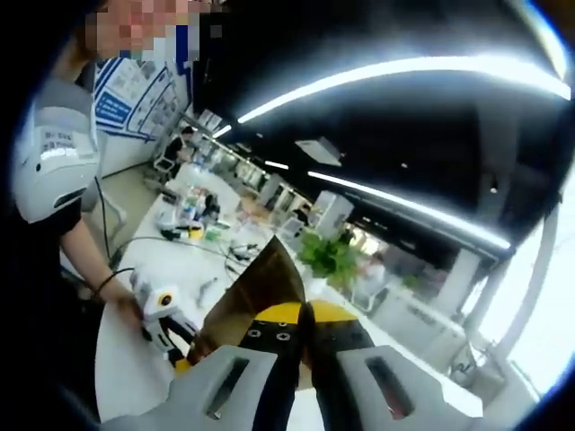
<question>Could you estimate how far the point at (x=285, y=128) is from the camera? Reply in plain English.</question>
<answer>The point at (x=285, y=128) sits about 4.27 m away.</answer>
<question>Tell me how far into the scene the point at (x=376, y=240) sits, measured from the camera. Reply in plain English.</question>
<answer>5.15 m.</answer>
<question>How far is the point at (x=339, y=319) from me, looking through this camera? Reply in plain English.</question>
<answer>The depth is 0.09 m.</answer>
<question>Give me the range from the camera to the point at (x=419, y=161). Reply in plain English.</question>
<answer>Close to 2.61 m.</answer>
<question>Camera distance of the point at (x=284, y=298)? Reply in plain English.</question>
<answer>The point at (x=284, y=298) sits about 0.12 m away.</answer>
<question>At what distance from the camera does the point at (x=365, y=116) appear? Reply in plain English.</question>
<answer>It's about 2.50 m away.</answer>
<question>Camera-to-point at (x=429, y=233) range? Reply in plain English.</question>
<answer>4.44 m.</answer>
